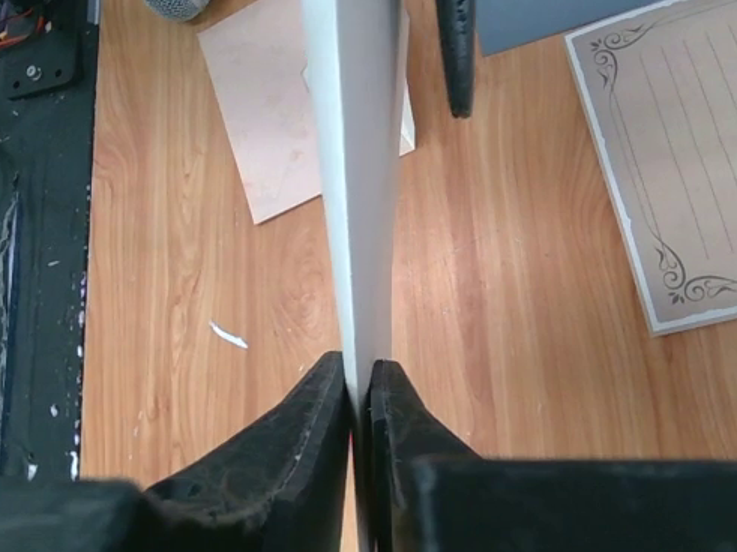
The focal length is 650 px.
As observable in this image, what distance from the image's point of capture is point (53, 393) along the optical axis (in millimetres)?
442

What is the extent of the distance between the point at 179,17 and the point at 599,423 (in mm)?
386

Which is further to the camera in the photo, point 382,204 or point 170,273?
point 170,273

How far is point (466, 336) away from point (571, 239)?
79mm

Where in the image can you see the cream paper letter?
[353, 162]

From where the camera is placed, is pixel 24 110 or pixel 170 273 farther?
pixel 24 110

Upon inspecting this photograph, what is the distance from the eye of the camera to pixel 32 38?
0.515 m

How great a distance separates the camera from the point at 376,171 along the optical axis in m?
0.133

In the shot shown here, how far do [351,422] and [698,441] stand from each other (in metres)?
0.251

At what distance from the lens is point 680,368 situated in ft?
1.050

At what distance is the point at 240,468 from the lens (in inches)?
3.31

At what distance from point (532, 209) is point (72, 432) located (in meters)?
0.329

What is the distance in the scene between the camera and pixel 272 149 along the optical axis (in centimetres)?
42.8

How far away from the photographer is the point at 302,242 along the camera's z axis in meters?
0.407

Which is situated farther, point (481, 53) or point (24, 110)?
point (24, 110)

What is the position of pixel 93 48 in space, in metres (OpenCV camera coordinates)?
(-0.211, -0.175, 0.504)

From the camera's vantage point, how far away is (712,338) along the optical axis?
0.319 meters

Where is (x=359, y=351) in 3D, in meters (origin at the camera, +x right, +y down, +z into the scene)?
(-0.002, 0.015, 0.130)
